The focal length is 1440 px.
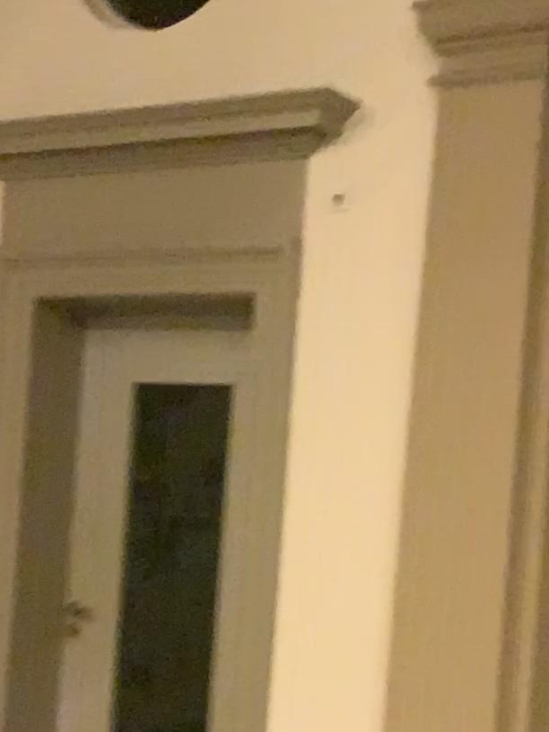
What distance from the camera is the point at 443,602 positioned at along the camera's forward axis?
4.25 metres

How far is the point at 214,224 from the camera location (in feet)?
16.3

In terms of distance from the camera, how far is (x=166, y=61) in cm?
500

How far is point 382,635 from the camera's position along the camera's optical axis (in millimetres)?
4430

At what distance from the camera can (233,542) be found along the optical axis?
4.87 m

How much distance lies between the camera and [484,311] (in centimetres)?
424

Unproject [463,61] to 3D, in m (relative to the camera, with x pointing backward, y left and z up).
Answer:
(-4.32, -0.55, 0.88)

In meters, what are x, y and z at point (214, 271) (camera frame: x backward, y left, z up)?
(-4.96, 0.21, 0.32)

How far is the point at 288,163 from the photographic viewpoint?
189 inches

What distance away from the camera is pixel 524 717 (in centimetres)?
411

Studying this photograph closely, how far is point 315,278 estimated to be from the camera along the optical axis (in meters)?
4.67
